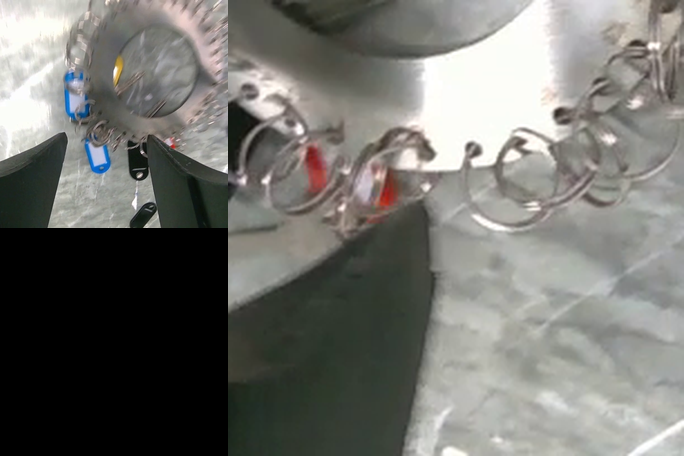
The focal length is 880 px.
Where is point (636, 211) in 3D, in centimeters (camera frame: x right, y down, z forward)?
(4.0, -0.4, 19.4)

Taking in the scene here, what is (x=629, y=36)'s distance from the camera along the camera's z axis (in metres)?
0.17

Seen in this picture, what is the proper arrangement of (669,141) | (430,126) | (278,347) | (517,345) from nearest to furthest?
(278,347) < (669,141) < (430,126) < (517,345)

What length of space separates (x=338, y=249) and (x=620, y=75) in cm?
8.2

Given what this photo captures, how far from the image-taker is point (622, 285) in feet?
0.67

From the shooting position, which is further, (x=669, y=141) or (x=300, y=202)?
(x=300, y=202)

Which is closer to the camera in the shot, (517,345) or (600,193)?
(600,193)

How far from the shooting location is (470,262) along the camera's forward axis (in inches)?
8.64

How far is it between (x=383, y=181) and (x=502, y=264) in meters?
0.04

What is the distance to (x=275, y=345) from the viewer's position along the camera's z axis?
9.3 cm

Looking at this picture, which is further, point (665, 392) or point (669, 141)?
point (665, 392)

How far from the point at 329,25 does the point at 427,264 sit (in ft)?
0.25

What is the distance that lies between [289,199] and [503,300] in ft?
0.20

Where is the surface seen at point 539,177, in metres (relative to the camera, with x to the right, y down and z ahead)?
(0.019, -0.011, 0.200)

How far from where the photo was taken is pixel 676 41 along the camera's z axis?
17.2 cm

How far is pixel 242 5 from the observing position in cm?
21.1

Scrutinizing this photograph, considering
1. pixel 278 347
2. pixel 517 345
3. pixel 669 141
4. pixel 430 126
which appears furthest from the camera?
pixel 517 345

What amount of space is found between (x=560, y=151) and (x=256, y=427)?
12.3cm

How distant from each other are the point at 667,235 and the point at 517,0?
6.2cm

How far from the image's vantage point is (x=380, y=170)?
217mm

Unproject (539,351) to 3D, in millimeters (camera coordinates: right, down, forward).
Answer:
(21, 31, 224)

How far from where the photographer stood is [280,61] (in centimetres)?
21.4

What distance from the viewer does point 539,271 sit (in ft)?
0.70
